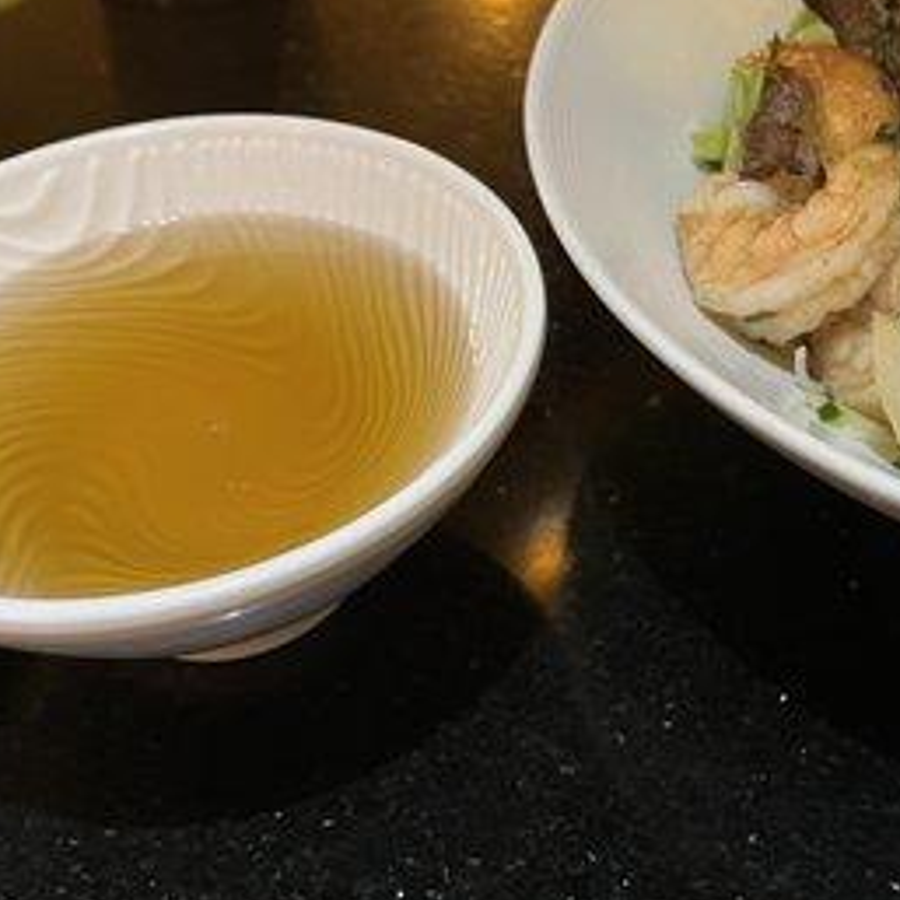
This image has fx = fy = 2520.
- Find the real distance, not the image one, between the cooked shrimp at pixel (814, 232) and the dipping sauce at pixel (169, 407). [inches]
= 4.9
- depth from camera for the cooked shrimp at pixel (814, 232)
[inches]
= 19.1
- i need the depth for the dipping sauce at pixel (169, 407)
[inches]
= 17.9
- So how far away from us is the surface at (698, 681) in this picture? [inches]
= 17.7
- What's the z-distance of the surface at (859, 607) from the camera? [inches]
= 18.2
- How far away does the surface at (835, 667) sit from the point where this was shot? [inches]
= 17.7
- Determine the distance from the surface at (859, 607) to the surface at (779, 120). [inches]
= 4.2
- How far is the surface at (698, 681) to the surface at (835, 667)? [inches]
= 1.0
